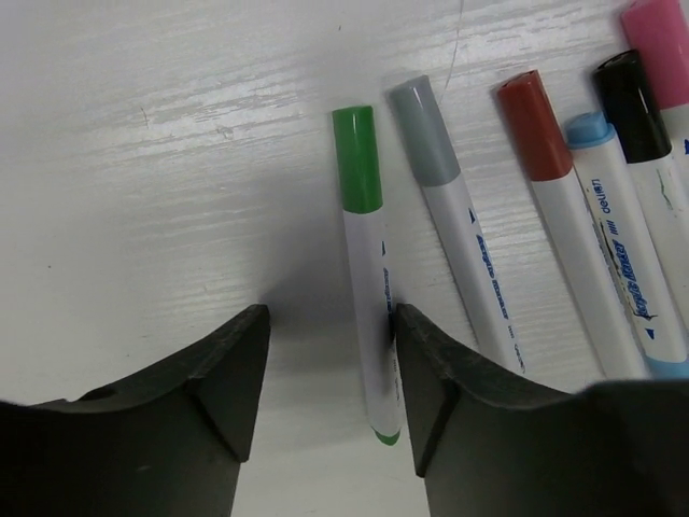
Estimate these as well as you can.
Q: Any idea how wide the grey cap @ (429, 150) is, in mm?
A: about 13 millimeters
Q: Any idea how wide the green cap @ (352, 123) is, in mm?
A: about 11 millimeters
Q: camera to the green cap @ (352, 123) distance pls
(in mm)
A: about 119 millimeters
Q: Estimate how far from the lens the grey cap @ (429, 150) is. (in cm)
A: about 12.4 centimeters
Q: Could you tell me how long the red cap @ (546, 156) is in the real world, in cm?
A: about 3.2 centimeters
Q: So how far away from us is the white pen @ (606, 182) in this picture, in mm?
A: about 125 millimeters
